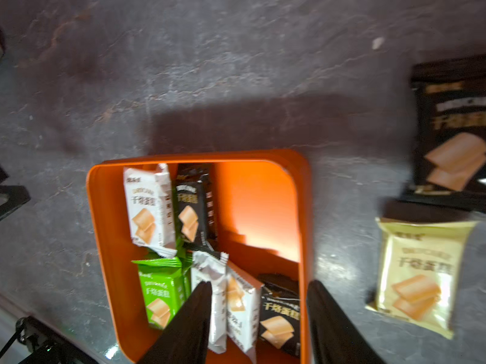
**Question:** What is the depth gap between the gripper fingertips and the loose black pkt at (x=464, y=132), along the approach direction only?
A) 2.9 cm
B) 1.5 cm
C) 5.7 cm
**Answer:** C

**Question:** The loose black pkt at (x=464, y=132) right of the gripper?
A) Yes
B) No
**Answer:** A

